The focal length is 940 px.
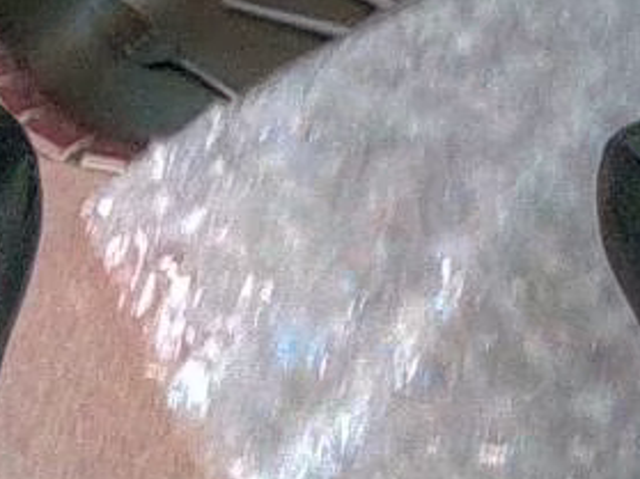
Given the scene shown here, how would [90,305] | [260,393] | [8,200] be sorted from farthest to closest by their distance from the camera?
[90,305]
[260,393]
[8,200]

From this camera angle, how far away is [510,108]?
148 mm

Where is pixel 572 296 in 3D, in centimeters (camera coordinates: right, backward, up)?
(3.4, -13.0, -0.7)

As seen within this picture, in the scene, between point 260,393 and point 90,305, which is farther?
point 90,305

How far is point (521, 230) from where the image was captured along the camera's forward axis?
13.6 centimetres

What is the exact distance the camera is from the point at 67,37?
467 millimetres

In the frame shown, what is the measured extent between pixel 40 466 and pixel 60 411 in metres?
0.01

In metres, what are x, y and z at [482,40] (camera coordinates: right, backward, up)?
(0.028, -0.156, 0.034)

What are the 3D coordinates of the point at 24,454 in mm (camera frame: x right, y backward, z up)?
(-51, -162, -37)

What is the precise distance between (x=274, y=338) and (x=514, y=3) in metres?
0.07

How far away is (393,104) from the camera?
15.0cm

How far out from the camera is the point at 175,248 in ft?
0.46

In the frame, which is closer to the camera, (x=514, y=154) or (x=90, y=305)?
(x=514, y=154)

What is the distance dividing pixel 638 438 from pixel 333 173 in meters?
0.06

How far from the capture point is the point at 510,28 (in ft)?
0.52

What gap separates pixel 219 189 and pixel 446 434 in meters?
0.05

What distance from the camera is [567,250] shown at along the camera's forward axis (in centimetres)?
13.4

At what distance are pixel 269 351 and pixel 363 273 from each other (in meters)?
0.02

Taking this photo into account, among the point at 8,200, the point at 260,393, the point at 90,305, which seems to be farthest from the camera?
the point at 90,305

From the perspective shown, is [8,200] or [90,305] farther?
[90,305]

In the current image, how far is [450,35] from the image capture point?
0.16 m

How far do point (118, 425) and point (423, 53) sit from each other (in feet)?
0.27

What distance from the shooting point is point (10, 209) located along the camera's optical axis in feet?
0.29
